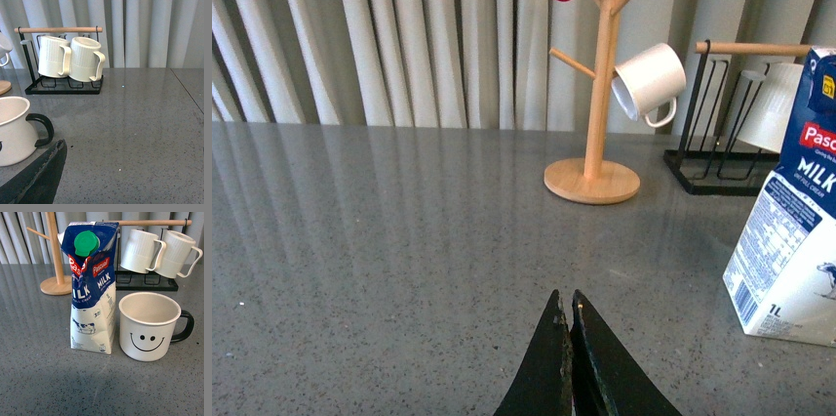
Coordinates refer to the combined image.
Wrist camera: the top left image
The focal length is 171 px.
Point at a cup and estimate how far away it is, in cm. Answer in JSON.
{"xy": [6, 129], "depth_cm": 24.7}
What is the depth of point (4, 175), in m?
0.266
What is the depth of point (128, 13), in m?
0.624
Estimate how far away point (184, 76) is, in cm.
63.4
